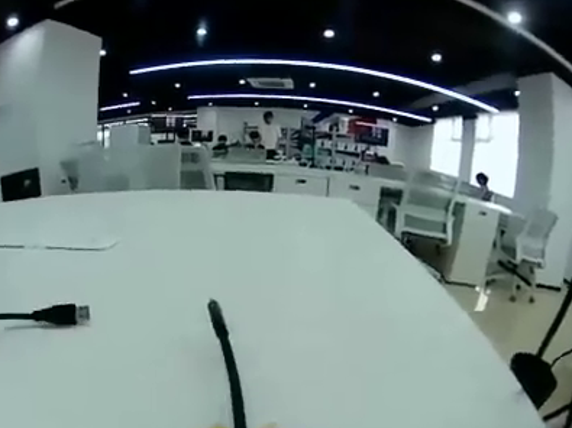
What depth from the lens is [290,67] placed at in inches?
209.85

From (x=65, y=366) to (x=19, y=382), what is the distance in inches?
1.51

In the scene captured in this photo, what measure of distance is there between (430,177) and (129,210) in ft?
7.26

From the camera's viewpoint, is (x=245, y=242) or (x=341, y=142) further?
(x=341, y=142)

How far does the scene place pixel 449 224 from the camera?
2.18 m

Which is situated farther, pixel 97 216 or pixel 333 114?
pixel 333 114

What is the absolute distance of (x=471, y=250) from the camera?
2363 millimetres

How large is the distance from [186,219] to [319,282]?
0.35 meters

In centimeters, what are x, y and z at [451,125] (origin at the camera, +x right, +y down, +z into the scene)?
(363.3, -213.1, 586.7)

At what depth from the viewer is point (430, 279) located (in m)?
0.37

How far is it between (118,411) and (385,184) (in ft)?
8.08

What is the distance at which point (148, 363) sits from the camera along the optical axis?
6.67 inches

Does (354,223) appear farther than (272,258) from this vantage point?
Yes

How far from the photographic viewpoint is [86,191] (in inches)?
41.71

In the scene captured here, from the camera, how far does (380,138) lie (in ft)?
16.40

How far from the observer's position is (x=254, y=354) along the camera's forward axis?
0.19 m

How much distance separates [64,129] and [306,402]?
10.993ft

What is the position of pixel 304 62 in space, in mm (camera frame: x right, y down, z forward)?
(389, -2536, 4646)

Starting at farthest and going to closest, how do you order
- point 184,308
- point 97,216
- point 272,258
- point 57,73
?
1. point 57,73
2. point 97,216
3. point 272,258
4. point 184,308

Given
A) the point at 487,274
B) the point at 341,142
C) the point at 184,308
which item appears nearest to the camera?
the point at 184,308

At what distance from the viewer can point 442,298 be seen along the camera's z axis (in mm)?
317

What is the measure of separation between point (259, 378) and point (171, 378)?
0.06 m

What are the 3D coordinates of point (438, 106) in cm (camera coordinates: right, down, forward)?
(344.7, -259.2, 603.9)
